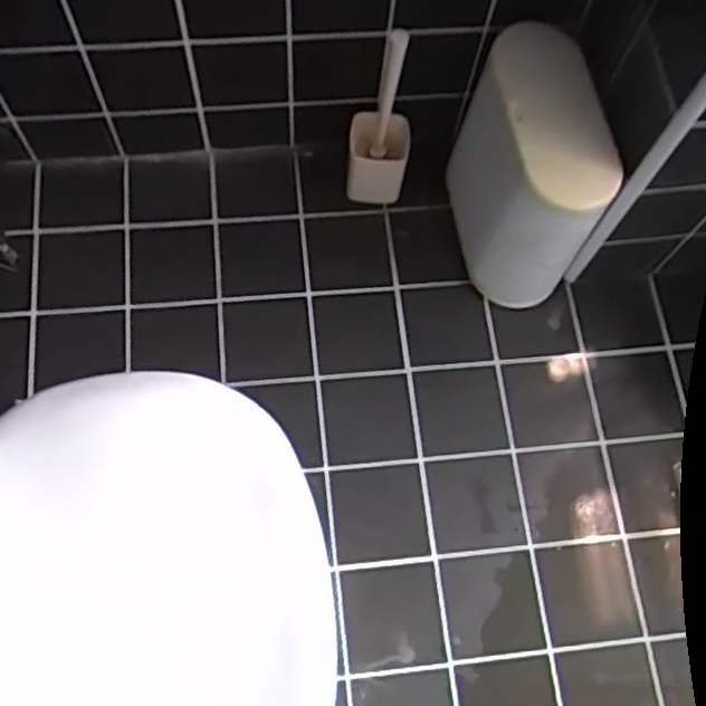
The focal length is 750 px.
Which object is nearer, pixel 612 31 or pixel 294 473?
pixel 294 473

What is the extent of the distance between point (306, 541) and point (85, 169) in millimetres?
901

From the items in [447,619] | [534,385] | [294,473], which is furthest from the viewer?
[534,385]

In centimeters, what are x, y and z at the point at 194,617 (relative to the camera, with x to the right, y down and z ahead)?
(-15.5, 25.9, 73.8)

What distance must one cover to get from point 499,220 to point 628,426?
0.41 meters

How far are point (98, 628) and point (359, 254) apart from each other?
764 mm

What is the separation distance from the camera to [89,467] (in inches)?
30.19

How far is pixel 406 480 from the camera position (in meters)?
1.16

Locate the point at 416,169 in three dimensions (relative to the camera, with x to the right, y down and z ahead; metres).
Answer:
(0.123, -0.357, 1.465)

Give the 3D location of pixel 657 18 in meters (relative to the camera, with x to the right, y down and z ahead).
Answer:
(0.368, -0.405, 0.912)

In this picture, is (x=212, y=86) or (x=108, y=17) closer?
(x=108, y=17)

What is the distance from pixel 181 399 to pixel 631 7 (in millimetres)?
751

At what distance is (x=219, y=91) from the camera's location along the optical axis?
1.22m

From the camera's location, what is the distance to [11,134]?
127.6cm

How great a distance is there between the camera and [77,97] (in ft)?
3.96

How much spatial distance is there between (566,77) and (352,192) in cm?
41.8

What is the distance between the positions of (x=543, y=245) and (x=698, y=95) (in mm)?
312

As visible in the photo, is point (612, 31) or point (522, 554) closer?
point (612, 31)

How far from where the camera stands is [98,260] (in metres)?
1.28

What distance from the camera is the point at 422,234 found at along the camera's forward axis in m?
1.32

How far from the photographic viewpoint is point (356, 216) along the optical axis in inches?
52.57

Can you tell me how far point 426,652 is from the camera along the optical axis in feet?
3.60

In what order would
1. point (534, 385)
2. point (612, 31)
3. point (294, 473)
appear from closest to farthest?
point (294, 473) < point (612, 31) < point (534, 385)
